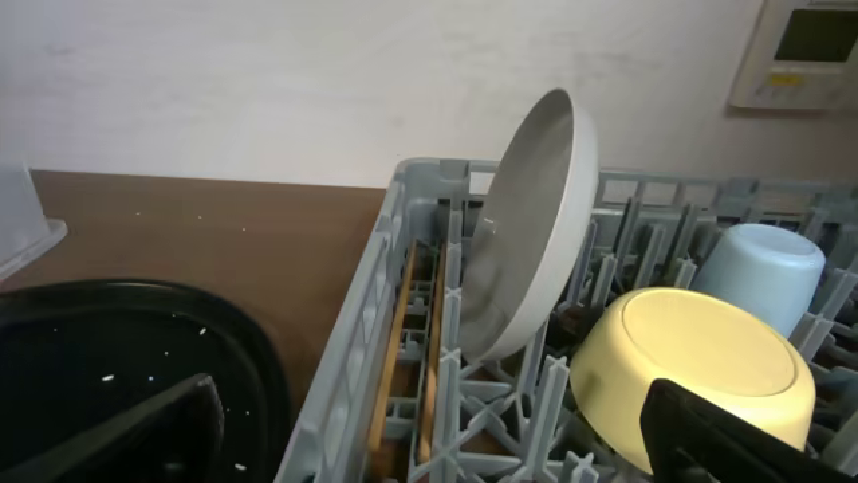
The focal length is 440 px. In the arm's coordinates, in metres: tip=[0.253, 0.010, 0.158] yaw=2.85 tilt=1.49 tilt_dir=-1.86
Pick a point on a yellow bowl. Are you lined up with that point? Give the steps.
Yellow bowl: at (704, 356)
Going straight down, the gripper lands: below the picture
Error right in the picture ≈ 0.142 m
Error up in the picture ≈ 0.097 m
Picture right, in the arm's axes = (cos(yaw), sin(yaw)) = (cos(2.85), sin(2.85)) = (-0.958, 0.287)
Picture up, in the arm's axes = (-sin(yaw), cos(yaw)) = (-0.287, -0.958)
Move = error right · picture right + error up · picture up = 0.142 · (-0.958, 0.287) + 0.097 · (-0.287, -0.958) = (-0.164, -0.052) m
Target = tip + move = (0.253, 0.010) + (-0.164, -0.052) = (0.089, -0.042) m
Length of the move = √((-0.164)² + (-0.052)²) = 0.172 m
Lined up (within 0.02 m)? 0.172 ≥ 0.02, so no
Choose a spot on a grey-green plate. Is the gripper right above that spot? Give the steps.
Grey-green plate: at (530, 228)
Going straight down, the gripper lands: below the picture
Error right in the picture ≈ 0.073 m
Error up in the picture ≈ 0.205 m
Picture right, in the arm's axes = (cos(yaw), sin(yaw)) = (cos(2.85), sin(2.85)) = (-0.958, 0.287)
Picture up, in the arm's axes = (-sin(yaw), cos(yaw)) = (-0.287, -0.958)
Move = error right · picture right + error up · picture up = 0.073 · (-0.958, 0.287) + 0.205 · (-0.287, -0.958) = (-0.129, -0.175) m
Target = tip + move = (0.253, 0.010) + (-0.129, -0.175) = (0.124, -0.165) m
Length of the move = √((-0.129)² + (-0.175)²) = 0.217 m
Lined up (within 0.02 m)? 0.217 ≥ 0.02, so no
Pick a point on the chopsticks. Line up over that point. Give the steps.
Chopsticks: at (393, 345)
Going straight down, the gripper lands: below the picture
Error right in the picture ≈ -0.021 m
Error up in the picture ≈ 0.183 m
Picture right, in the arm's axes = (cos(yaw), sin(yaw)) = (cos(2.85), sin(2.85)) = (-0.958, 0.287)
Picture up, in the arm's axes = (-sin(yaw), cos(yaw)) = (-0.287, -0.958)
Move = error right · picture right + error up · picture up = -0.021 · (-0.958, 0.287) + 0.183 · (-0.287, -0.958) = (-0.032, -0.181) m
Target = tip + move = (0.253, 0.010) + (-0.032, -0.181) = (0.221, -0.171) m
Length of the move = √((-0.032)² + (-0.181)²) = 0.184 m
Already lined up (within 0.02 m)? 0.184 ≥ 0.02, so no
